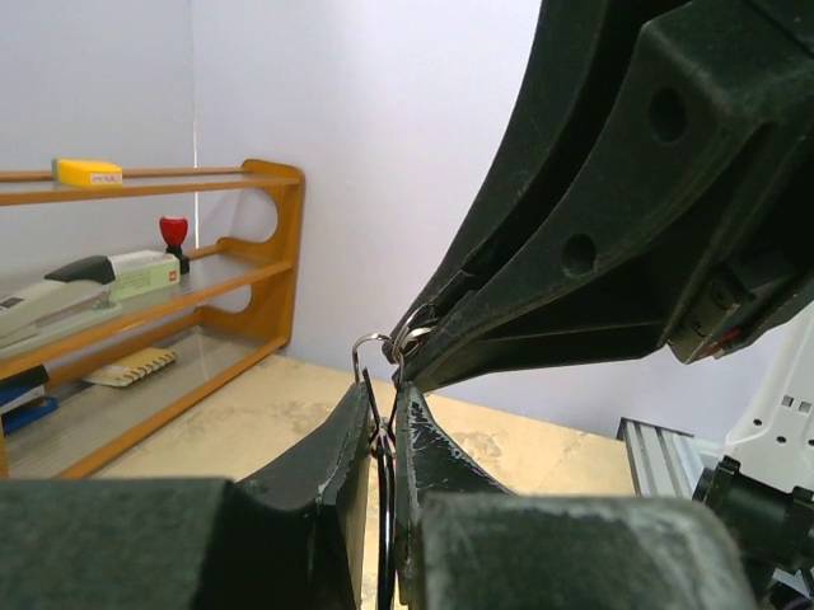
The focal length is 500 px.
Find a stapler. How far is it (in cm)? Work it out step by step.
Location: (69, 301)
Edges: (43, 277), (66, 336)
Span in pixels = √((66 - 43)² + (336 - 277)²) = 63 px
Physical span ≈ 5.9 cm
Depth = focal length · physical span / span in pixels = 500 · 5.9 / 63 = 46.8 cm
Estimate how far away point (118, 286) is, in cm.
55.2
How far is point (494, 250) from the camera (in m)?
0.123
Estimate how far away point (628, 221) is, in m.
0.085
